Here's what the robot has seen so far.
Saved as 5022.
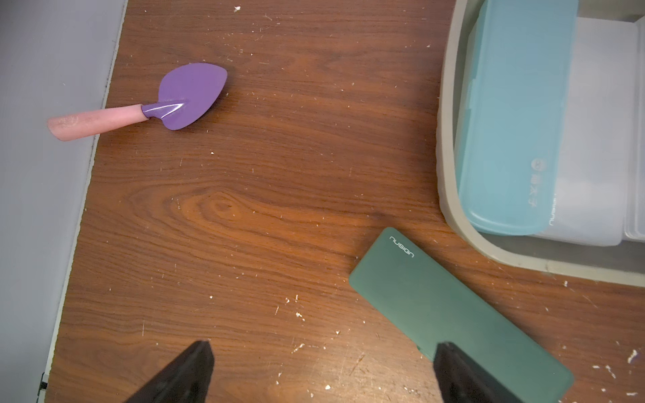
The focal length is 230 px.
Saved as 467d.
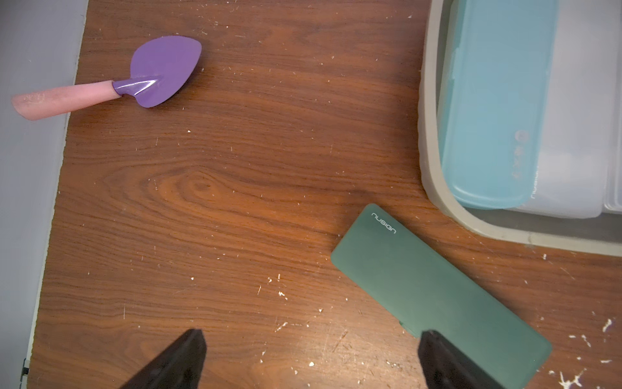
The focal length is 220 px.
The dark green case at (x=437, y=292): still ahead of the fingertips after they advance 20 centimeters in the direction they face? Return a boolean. False
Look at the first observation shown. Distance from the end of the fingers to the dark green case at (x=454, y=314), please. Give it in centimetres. 16.8
